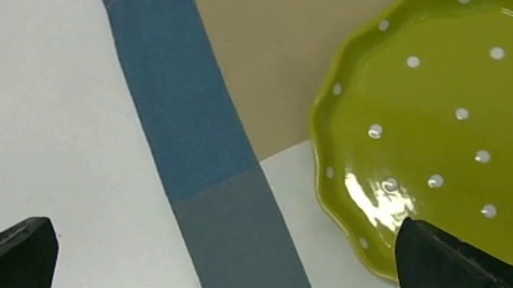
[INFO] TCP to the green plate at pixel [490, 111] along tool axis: 6.3 in.
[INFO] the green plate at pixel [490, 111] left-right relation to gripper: Right.
